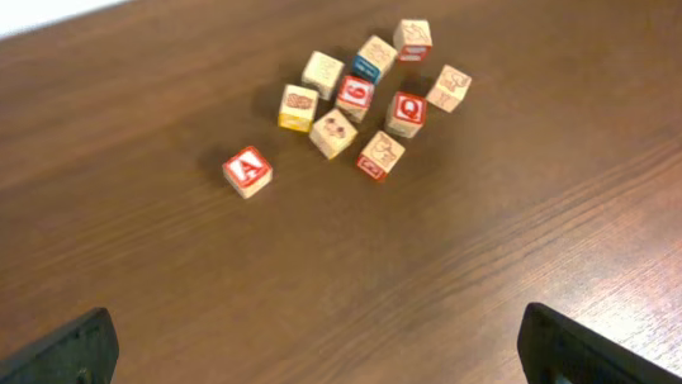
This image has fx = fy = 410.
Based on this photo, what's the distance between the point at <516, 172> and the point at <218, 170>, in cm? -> 30.1
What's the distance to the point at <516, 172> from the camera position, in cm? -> 43.5
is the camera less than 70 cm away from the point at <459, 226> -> Yes
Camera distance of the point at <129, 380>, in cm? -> 31.4
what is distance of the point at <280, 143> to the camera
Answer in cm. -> 39.6
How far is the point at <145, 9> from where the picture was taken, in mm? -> 414
